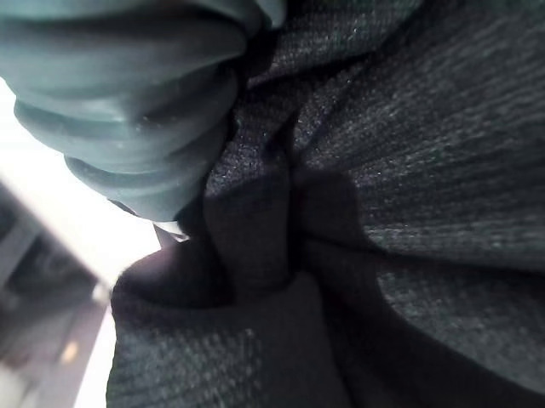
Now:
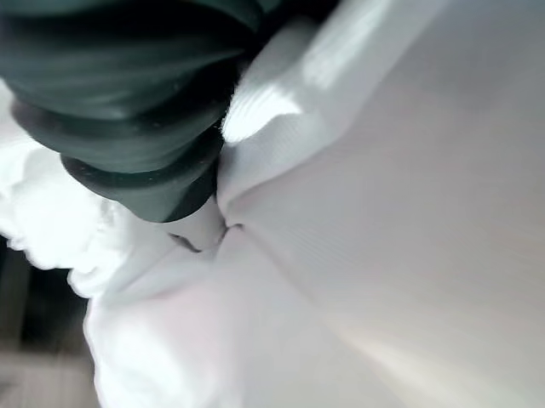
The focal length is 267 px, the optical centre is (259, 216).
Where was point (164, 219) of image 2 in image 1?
moved
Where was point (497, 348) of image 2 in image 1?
out of view
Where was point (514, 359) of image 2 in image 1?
out of view
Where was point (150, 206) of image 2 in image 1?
moved
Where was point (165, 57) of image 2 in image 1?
on the gripper
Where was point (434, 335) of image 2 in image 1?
out of view
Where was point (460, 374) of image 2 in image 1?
out of view
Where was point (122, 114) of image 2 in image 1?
on the gripper
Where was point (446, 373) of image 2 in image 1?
out of view
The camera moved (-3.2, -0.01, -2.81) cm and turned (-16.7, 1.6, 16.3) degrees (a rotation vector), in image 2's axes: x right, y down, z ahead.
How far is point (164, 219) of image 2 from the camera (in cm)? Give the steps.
In image 1: it moved, so can't triangulate
Estimated depth ≈ 7.4 cm
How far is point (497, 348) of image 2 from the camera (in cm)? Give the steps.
In image 1: out of view, so can't triangulate
Estimated depth ≈ 6.6 cm
